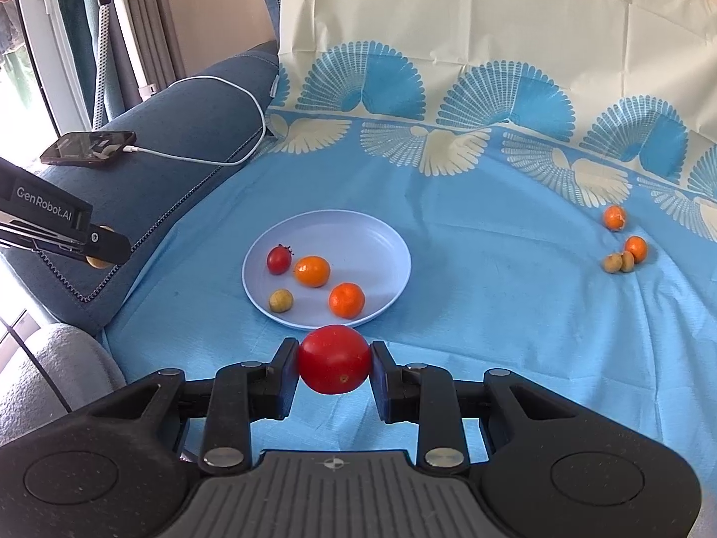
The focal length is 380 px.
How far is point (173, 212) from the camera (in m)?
0.514
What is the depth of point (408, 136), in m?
0.654
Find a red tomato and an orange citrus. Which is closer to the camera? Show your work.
Red tomato: at (334, 357), depth ≈ 12.2 cm
Orange citrus: at (312, 271), depth ≈ 41.1 cm
Depths: 12.2 < 41.1
Closer: red tomato
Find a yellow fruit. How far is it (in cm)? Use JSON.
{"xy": [282, 299], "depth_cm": 39.2}
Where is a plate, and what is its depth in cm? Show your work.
Location: (362, 249)
Edges: (242, 275), (411, 263)
Apparent span = √((411 - 242)² + (275 - 263)²) = 169 px
Real span ≈ 19.2 cm
Distance = focal length · real span / apparent span = 380 · 19.2 / 169 = 43.2 cm
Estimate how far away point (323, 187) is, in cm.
57.4
